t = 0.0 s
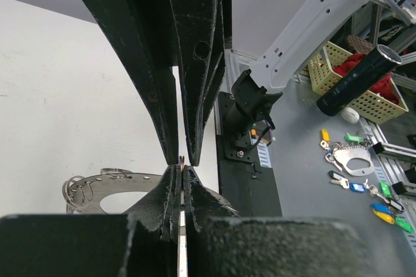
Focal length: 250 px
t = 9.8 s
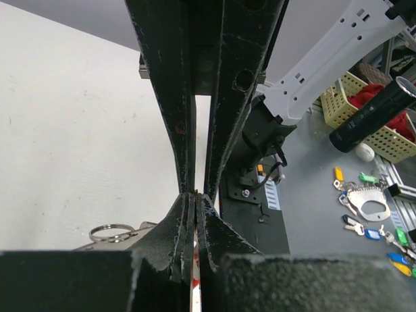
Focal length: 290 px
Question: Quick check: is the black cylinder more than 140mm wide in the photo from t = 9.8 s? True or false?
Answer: False.

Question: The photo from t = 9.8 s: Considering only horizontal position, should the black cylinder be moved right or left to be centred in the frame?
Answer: left

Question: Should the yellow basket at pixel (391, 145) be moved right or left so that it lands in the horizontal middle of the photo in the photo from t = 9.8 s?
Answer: left

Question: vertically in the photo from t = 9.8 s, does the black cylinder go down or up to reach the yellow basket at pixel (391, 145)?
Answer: down

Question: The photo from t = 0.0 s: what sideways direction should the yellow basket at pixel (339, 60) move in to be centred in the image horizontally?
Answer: left

